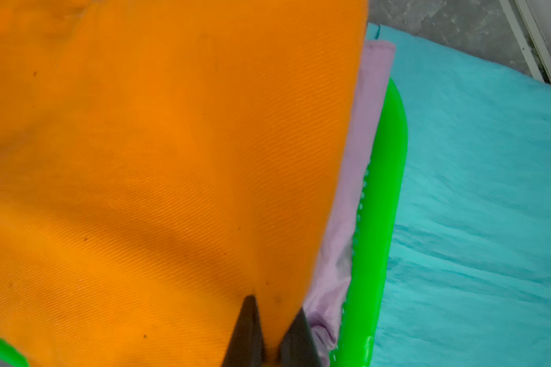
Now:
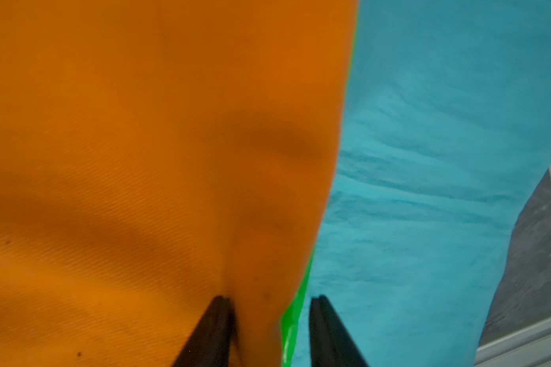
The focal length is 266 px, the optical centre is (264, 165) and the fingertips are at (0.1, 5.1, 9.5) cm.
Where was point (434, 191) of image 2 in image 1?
[486, 267]
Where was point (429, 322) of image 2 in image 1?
out of view
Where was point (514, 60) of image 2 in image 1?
[550, 161]
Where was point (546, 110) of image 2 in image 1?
out of view
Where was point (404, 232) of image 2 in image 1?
[458, 300]
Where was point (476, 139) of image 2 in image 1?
[521, 225]
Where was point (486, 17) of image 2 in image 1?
[519, 129]
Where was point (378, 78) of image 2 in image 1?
[426, 172]
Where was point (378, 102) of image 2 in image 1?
[429, 190]
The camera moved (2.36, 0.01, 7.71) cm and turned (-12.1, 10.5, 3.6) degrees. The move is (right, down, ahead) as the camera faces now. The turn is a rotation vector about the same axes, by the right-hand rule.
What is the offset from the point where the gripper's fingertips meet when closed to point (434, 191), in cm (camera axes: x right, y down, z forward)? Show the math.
In image 1: (486, 267)
Lens distortion: small
Without the rotation = (486, 267) rotated by (12.1, -10.5, -3.6) degrees = (409, 188)
Disparity in x = 409 - 434 = -25 px
Pixels from centre = 409 - 264 = 145 px
Depth = (focal length * move right - pixels from centre * move ahead) / disparity = (266 * 2.36 - 145 * 7.71) / (-25) = (627.76 - 1117.95) / (-25) = -490.19 / (-25) = 19.6 cm
Right of the camera: about 12.6 cm
Down from the camera: about 1.8 cm
From the fingertips = (right, down, depth) - fingertips = (12.6, 1.8, 19.6) - (0.1, 5.1, 9.5) = (12.5, -3.3, 10.1) cm
Between the fingers? no
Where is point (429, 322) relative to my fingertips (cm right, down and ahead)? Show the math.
In image 1: out of view, so can't triangulate
Depth by eye: about 22.2 cm
Right of the camera: about 13.8 cm
Down from the camera: about 12.3 cm
From the fingertips = (right, down, depth) - fingertips = (13.8, 12.3, 22.2) - (0.1, 5.1, 9.5) = (13.7, 7.2, 12.7) cm
Between the fingers? no
